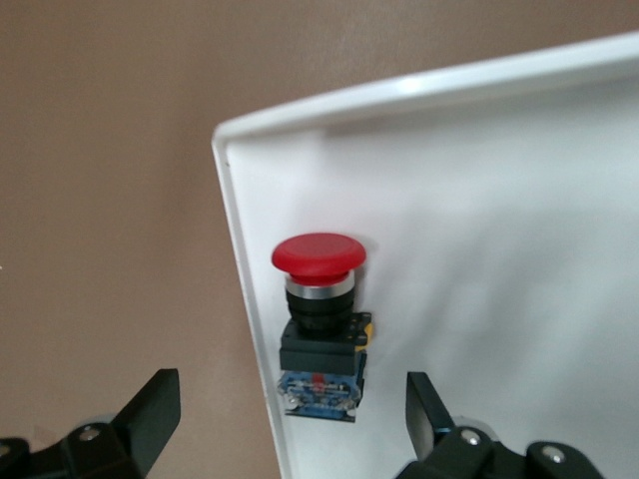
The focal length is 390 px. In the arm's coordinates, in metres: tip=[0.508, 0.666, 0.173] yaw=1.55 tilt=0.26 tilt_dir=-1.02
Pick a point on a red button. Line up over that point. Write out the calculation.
Red button: pixel (316, 258)
Going straight down, the gripper lands at: (309, 352)
Offset right in the image: about 0.005 m
Offset up in the image: about 0.049 m
Image right, in the arm's axes = (cos(yaw), sin(yaw)) = (cos(1.55), sin(1.55)) = (0.021, 1.000)
Image up, in the arm's axes = (-sin(yaw), cos(yaw)) = (-1.000, 0.021)
Move = offset right * image right + offset up * image up = 0.005 * (0.021, 1.000) + 0.049 * (-1.000, 0.021) = (-0.049, 0.006) m
New position = tip + move = (0.508, 0.666) + (-0.049, 0.006) = (0.459, 0.672) m
Length of the move = sqrt((-0.049)^2 + 0.006^2) = 0.049 m
Lined up already (within 0.02 m)? 0.049 >= 0.02, so no
